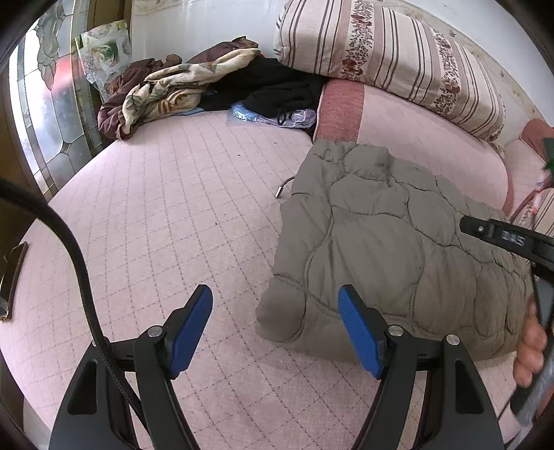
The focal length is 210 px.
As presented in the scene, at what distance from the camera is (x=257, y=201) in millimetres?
333

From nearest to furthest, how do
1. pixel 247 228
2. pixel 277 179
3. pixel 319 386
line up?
1. pixel 319 386
2. pixel 247 228
3. pixel 277 179

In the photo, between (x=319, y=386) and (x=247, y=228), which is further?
(x=247, y=228)

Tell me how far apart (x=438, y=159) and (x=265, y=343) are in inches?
23.95

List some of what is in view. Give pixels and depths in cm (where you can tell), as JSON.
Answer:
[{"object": "stained-glass panel", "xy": [45, 114]}, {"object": "striped pillow", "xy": [387, 59]}, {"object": "pink quilted bed", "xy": [180, 221], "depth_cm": 28.6}, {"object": "olive-grey quilted jacket", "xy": [398, 249], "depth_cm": 16.7}, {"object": "plastic bag", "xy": [300, 119], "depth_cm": 52.8}, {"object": "black cable", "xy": [79, 277]}]

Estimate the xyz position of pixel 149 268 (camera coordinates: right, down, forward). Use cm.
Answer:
(-15.8, 4.7, 22.8)

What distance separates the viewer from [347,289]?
0.342 feet

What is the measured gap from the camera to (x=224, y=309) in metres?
0.213

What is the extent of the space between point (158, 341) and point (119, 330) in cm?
17.7

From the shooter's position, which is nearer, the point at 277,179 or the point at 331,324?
the point at 331,324

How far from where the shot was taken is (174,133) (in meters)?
0.451

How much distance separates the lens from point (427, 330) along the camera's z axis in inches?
4.63

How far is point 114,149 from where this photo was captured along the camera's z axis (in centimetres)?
40.4

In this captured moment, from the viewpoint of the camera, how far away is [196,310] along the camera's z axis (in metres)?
0.089

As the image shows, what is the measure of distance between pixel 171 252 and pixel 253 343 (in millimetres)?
152

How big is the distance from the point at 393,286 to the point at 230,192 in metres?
0.278

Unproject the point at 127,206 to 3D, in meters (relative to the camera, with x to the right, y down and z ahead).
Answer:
(-0.247, -0.040, 0.292)

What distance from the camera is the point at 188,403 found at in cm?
13.7
